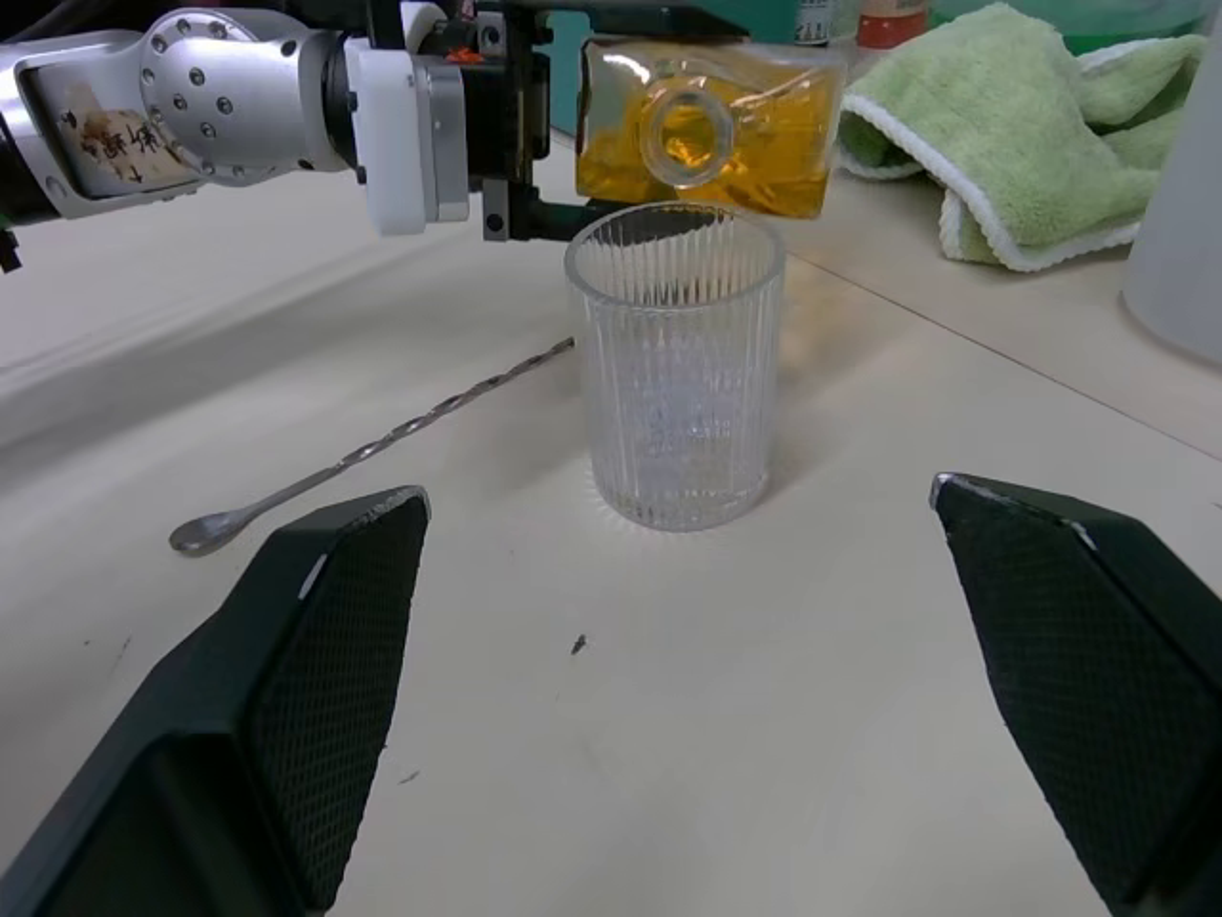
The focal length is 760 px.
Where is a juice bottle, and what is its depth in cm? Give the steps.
Position in the image: (722, 123)
Opposite edges: (581, 112), (832, 135)
Size in the image = √((832 - 581)² + (135 - 112)²) = 252 px
Physical size ≈ 8.2 cm
Depth = focal length × physical size / size in the image = 760 × 8.2 / 252 = 24.7 cm
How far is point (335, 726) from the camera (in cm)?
7.1
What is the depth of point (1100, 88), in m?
0.41
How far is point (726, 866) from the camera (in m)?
0.18
